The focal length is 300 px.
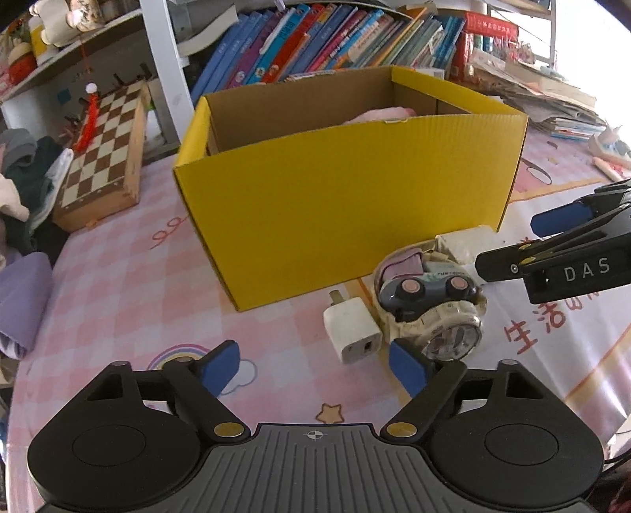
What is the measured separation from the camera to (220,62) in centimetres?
43.6

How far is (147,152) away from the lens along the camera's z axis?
49.2cm

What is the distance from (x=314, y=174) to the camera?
15.0cm

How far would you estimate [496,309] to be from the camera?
0.613 feet

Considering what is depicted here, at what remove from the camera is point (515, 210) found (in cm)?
26.2

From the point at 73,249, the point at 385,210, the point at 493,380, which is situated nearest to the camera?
the point at 493,380

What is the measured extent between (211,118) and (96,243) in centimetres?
21.7

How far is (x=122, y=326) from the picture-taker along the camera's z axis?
0.211 m

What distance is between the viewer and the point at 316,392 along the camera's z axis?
0.165m

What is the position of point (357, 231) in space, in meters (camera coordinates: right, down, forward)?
(0.026, -0.026, 0.188)

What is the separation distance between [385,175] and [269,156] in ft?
0.224

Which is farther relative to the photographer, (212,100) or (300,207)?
(212,100)

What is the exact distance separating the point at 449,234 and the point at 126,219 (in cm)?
37.6

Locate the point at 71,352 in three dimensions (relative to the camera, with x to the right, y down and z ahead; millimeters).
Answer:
(-227, 73, 194)

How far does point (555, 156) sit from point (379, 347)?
48.6 cm

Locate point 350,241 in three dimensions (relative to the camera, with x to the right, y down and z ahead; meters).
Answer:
(0.022, -0.021, 0.192)

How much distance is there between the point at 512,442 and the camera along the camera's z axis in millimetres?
47

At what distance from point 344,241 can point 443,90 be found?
7.64 inches

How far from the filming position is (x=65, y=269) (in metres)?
0.277

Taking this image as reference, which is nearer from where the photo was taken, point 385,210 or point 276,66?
point 385,210

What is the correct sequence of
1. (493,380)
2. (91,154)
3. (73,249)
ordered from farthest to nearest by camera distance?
(91,154) → (73,249) → (493,380)

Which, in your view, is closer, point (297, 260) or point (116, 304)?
point (297, 260)

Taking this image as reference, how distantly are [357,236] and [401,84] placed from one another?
0.237 m
